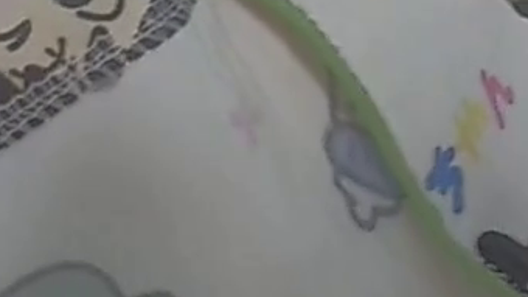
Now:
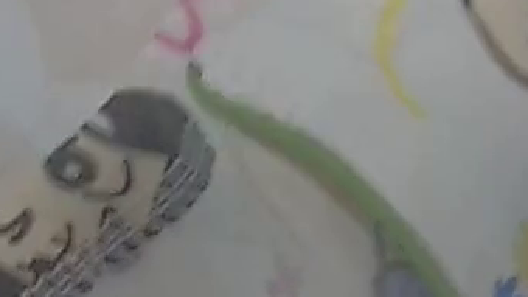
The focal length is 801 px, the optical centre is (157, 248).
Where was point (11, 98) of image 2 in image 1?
out of view
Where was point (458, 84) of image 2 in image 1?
out of view
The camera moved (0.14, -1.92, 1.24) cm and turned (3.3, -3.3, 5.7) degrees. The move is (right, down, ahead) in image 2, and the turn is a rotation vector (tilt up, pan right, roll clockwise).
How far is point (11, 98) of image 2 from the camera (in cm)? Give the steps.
In image 1: out of view, so can't triangulate
Estimated depth ≈ 10.8 cm
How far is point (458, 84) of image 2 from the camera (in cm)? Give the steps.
In image 1: out of view, so can't triangulate
Estimated depth ≈ 12.0 cm
